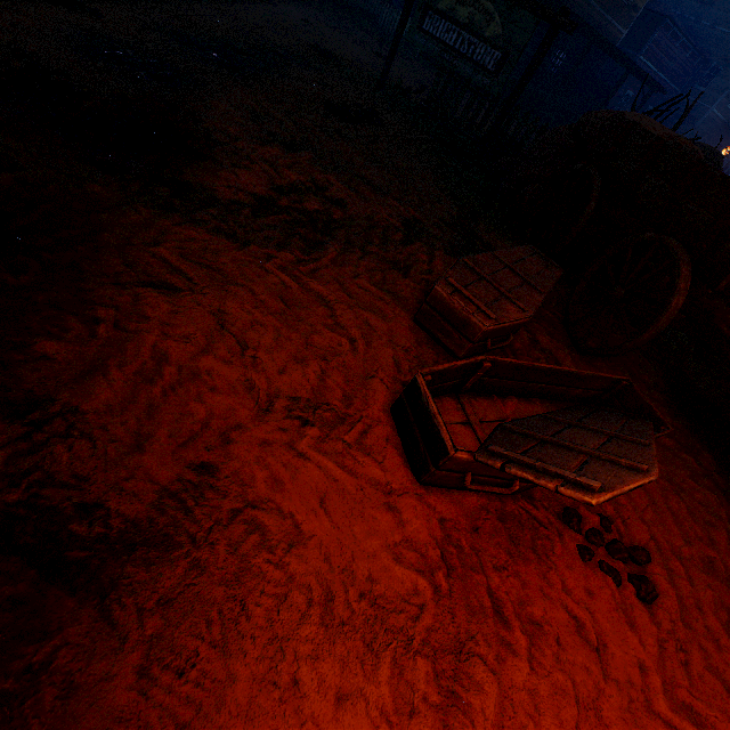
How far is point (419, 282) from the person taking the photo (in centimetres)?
326

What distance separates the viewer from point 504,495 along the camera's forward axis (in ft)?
6.73

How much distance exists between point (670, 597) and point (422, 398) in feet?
5.89

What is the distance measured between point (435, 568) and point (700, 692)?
1456 millimetres

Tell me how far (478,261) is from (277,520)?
8.34ft

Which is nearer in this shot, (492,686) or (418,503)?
(492,686)

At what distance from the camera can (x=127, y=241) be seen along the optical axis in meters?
2.24

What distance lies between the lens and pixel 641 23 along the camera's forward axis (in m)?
25.2

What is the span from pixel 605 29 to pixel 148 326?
99.9ft

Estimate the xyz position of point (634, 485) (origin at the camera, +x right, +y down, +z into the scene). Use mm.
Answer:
(1089, 486, 1474)

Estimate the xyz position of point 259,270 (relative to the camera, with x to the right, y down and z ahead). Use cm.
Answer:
(-72, -65, 251)

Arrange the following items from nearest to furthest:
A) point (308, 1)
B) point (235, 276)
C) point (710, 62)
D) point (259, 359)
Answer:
point (259, 359) → point (235, 276) → point (308, 1) → point (710, 62)

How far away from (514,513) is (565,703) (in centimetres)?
77

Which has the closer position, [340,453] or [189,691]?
[189,691]

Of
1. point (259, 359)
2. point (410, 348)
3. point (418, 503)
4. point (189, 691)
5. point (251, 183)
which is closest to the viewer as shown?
point (189, 691)

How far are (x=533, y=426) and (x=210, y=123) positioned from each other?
373 cm

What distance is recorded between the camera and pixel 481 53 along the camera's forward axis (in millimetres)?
6535

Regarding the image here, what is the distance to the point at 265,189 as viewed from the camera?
3174mm

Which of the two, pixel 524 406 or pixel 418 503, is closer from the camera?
pixel 418 503

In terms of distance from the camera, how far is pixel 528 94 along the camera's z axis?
17688mm

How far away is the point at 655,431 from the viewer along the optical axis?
8.07ft

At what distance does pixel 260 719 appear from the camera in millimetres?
1127

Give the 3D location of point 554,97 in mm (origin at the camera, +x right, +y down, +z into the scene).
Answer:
(9536, -13431, 18328)
